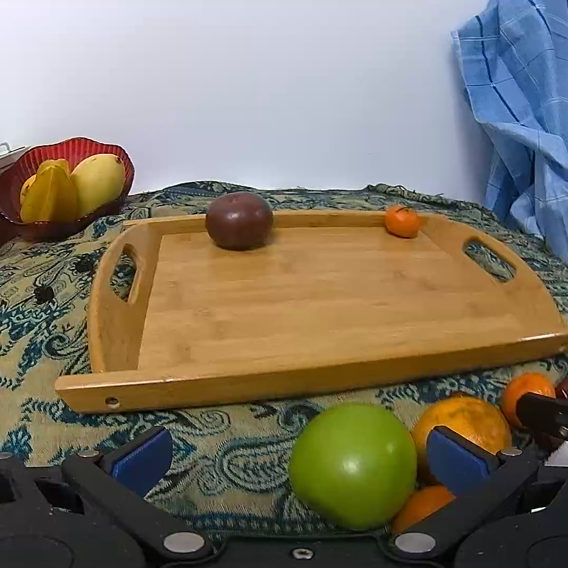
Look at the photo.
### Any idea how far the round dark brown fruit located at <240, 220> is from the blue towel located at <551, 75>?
Roughly 70.0 cm

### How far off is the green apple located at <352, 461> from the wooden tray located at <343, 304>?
Roughly 16.5 cm

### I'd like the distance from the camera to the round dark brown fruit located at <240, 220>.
Roughly 34.7 cm

